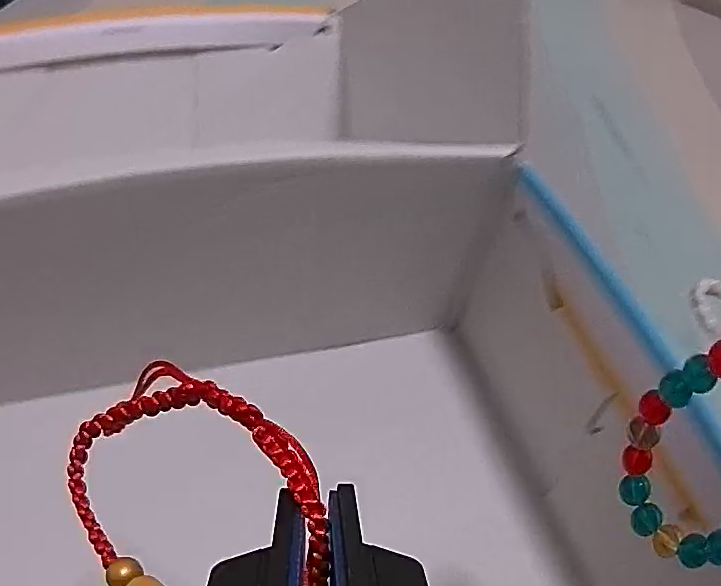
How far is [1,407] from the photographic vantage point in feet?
0.872

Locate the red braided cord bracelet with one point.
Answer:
(159, 448)

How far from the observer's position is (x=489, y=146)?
0.912 ft

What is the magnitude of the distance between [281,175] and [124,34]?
0.254m

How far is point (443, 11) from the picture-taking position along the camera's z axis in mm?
329

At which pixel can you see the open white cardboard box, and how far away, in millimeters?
(139, 268), 246 millimeters

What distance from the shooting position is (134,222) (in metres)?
0.230

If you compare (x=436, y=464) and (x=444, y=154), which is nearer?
(x=444, y=154)

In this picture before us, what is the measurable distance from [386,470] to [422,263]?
0.340ft

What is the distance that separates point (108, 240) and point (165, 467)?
107 millimetres

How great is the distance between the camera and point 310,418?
0.974 ft

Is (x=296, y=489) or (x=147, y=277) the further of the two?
(x=147, y=277)

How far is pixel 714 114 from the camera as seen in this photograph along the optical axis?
75.8 centimetres

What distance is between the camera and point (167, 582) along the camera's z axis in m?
0.226

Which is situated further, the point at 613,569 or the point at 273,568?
the point at 613,569

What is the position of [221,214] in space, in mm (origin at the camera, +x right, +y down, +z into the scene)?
(-56, -32, 244)

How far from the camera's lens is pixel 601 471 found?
0.244m

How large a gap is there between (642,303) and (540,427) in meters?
0.179

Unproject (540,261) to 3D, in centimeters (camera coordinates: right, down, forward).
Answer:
(8.2, -1.5, 27.2)
